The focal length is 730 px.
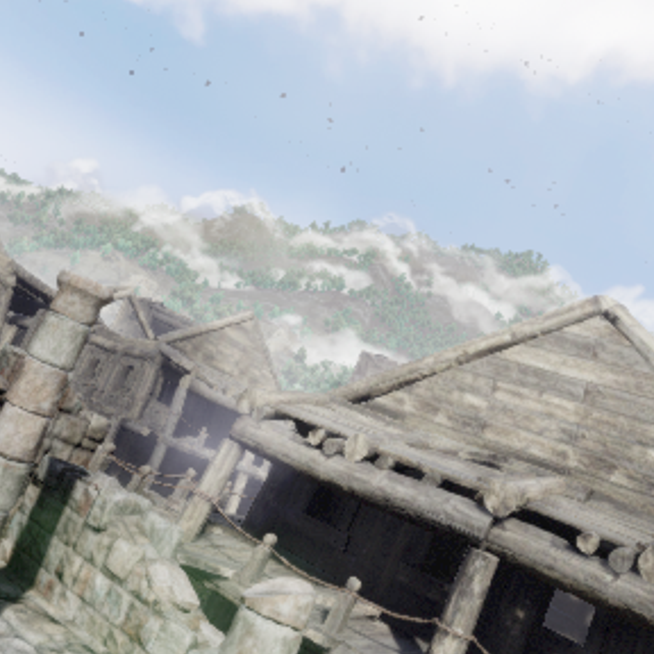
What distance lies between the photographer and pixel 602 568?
8.95 metres

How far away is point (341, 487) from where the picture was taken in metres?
10.8

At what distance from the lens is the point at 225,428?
30555 millimetres

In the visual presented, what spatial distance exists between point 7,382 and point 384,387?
678cm

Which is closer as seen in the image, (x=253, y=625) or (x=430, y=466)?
(x=253, y=625)

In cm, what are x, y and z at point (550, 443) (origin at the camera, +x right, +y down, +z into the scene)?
(353, 191, 1208)

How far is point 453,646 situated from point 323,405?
5.34 meters

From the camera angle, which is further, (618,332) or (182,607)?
(618,332)

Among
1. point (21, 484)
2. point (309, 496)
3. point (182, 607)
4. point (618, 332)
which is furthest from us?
point (309, 496)

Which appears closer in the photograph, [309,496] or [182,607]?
[182,607]

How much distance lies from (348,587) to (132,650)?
2.99 m

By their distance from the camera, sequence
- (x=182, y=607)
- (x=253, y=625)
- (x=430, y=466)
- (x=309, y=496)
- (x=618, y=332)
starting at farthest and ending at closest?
1. (x=309, y=496)
2. (x=618, y=332)
3. (x=430, y=466)
4. (x=182, y=607)
5. (x=253, y=625)

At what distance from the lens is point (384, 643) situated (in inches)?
407

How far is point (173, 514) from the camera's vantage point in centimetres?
1446

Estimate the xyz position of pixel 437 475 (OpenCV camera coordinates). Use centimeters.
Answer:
(148, 209, 1029)

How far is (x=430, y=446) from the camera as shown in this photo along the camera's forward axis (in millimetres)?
12265

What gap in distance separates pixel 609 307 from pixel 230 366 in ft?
69.0

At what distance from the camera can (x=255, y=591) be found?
18.0ft

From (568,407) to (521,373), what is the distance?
97 centimetres

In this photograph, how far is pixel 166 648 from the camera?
27.5ft

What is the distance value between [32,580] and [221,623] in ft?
14.2

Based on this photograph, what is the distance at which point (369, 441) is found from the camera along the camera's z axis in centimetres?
1083

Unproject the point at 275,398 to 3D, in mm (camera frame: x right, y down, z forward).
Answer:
(-935, 1252, 12438)
